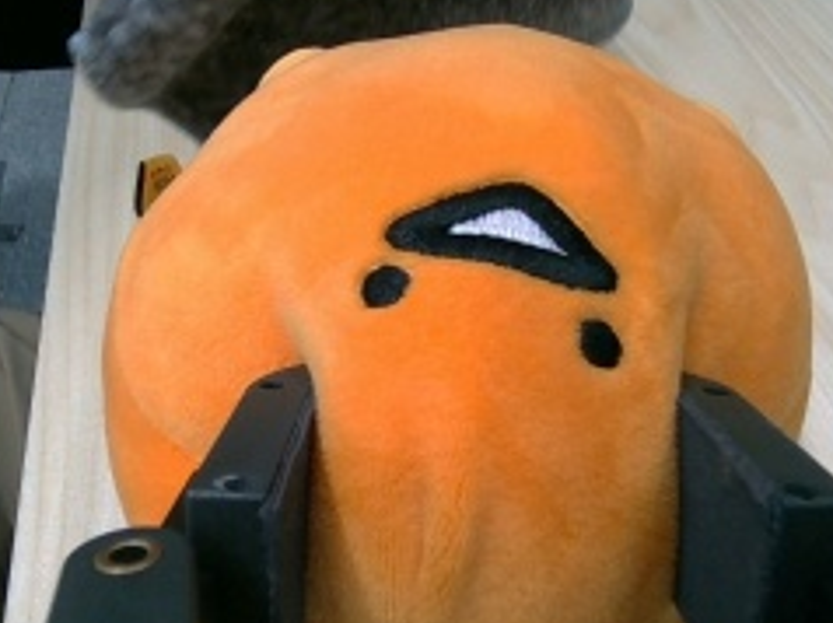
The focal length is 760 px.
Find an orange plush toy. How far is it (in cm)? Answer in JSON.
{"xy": [467, 225], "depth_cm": 8.6}
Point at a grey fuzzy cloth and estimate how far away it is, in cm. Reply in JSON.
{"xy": [204, 8], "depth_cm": 20.0}
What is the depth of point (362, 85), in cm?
10.0
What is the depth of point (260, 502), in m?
0.065
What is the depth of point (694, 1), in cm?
31.7
